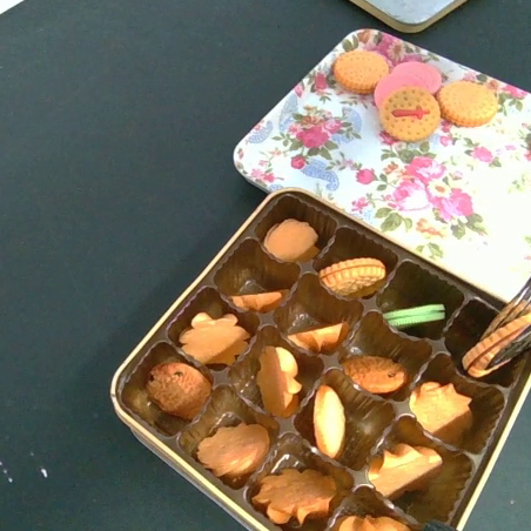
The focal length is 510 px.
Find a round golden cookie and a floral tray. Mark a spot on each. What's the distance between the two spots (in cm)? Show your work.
Round golden cookie: pixel (410, 109), depth ≈ 41.9 cm
Floral tray: pixel (455, 193), depth ≈ 39.1 cm
Offset across the image ≈ 7.6 cm
Depth offset = 41.9 − 39.1 = 2.8 cm
Total distance = √(offset across the image² + depth offset²) = √(7.6² + 2.8²) = 8.1 cm
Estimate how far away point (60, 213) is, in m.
0.40
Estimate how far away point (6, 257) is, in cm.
38.2
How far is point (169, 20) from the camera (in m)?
0.52
